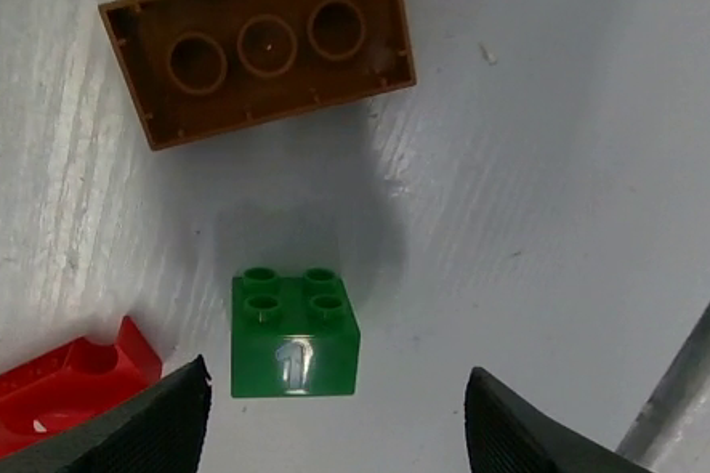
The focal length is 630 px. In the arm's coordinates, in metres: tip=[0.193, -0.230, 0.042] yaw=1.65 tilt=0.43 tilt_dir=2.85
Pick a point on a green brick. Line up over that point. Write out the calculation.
Green brick: at (294, 334)
Going straight down, the gripper lands at: (329, 356)
Offset right in the image ≈ -0.008 m
Offset up in the image ≈ 0.007 m
Image right, in the arm's axes = (cos(yaw), sin(yaw)) = (cos(1.65), sin(1.65)) = (-0.079, 0.997)
Image up, in the arm's axes = (-sin(yaw), cos(yaw)) = (-0.997, -0.079)
Move = offset right × image right + offset up × image up = -0.008 × (-0.079, 0.997) + 0.007 × (-0.997, -0.079) = (-0.006, -0.009) m
New position = tip + move = (0.193, -0.230) + (-0.006, -0.009) = (0.187, -0.239) m
Distance to move = √((-0.006)² + (-0.009)²) = 0.011 m
Lined up to begin with (within 0.02 m)? 0.011 < 0.02, so yes
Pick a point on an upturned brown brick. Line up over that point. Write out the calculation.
Upturned brown brick: at (260, 61)
Going straight down, the gripper lands at: (329, 356)
Offset right in the image ≈ -0.012 m
Offset up in the image ≈ 0.068 m
Image right, in the arm's axes = (cos(yaw), sin(yaw)) = (cos(1.65), sin(1.65)) = (-0.079, 0.997)
Image up, in the arm's axes = (-sin(yaw), cos(yaw)) = (-0.997, -0.079)
Move = offset right × image right + offset up × image up = -0.012 × (-0.079, 0.997) + 0.068 × (-0.997, -0.079) = (-0.067, -0.017) m
New position = tip + move = (0.193, -0.230) + (-0.067, -0.017) = (0.126, -0.247) m
Distance to move = √((-0.067)² + (-0.017)²) = 0.069 m
Lined up to begin with (within 0.02 m)? 0.069 ≥ 0.02, so no
